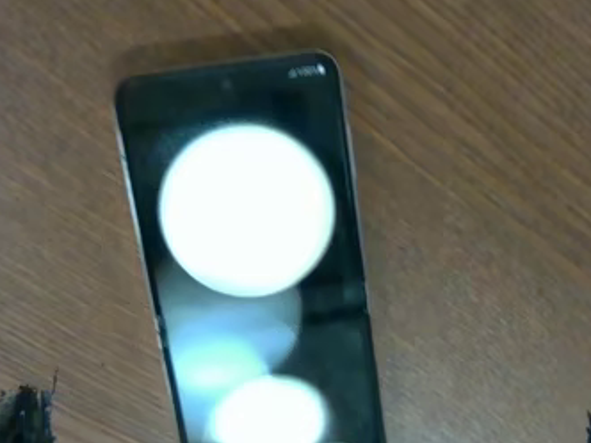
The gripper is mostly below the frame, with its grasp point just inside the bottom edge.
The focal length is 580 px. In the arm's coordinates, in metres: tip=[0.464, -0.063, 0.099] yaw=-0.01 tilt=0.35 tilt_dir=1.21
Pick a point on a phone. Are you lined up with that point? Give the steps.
Phone: pixel (251, 290)
Going straight down, the gripper lands at: (290, 289)
Offset right in the image ≈ -0.013 m
Offset up in the image ≈ 0.000 m
Image right, in the arm's axes = (cos(yaw), sin(yaw)) = (cos(-0.01), sin(-0.01)) = (1.000, -0.010)
Image up, in the arm's axes = (-sin(yaw), cos(yaw)) = (0.010, 1.000)
Move = offset right × image right + offset up × image up = -0.013 × (1.000, -0.010) + 0.000 × (0.010, 1.000) = (-0.013, 0.000) m
Goal = tip + move = (0.464, -0.063) + (-0.013, 0.000) = (0.451, -0.063) m
Distance to move = √((-0.013)² + 0.000²) = 0.013 m
Lined up (within 0.02 m)? 0.013 < 0.02, so yes
